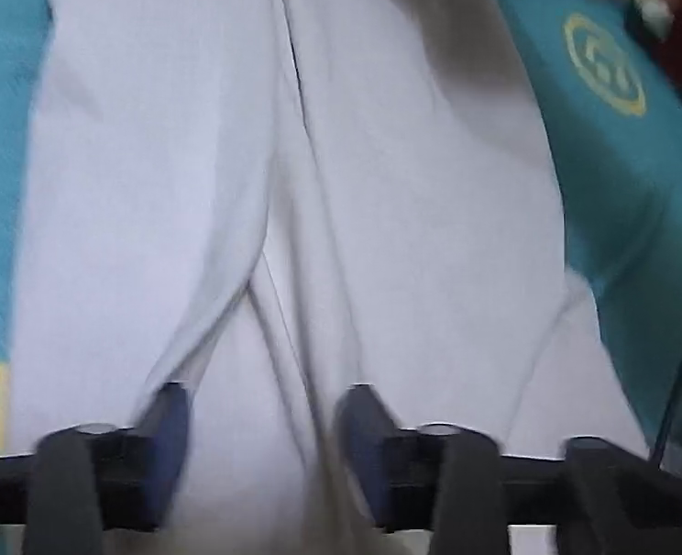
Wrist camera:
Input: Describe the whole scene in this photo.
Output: A large piece of pale, whitish cloth, which looks like a garment, is spread out with long folds running down its middle. It lies on teal fabric that has some yellow on it. Dark mechanical parts stick into view along the bottom edge.
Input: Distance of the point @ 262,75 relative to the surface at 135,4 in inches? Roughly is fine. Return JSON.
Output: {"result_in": 2}
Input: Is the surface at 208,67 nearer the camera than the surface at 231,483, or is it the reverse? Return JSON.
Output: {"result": "surface at 231,483"}
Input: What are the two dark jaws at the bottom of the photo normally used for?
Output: Gripping and picking things up.
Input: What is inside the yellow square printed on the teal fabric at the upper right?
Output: The yellow outline there is rounded, not square, and it has a yellow mark inside it.
